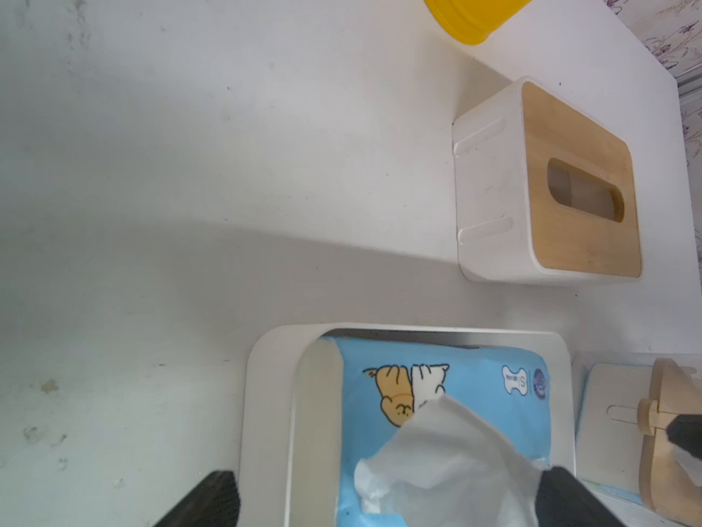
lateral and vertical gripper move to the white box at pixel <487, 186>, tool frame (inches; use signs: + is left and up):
(-2.5, 1.2)
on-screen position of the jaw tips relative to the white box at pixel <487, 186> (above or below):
below
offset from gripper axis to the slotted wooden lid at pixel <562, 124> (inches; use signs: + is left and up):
(-4.8, 2.5)
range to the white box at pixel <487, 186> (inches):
9.5
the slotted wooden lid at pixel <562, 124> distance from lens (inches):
10.0
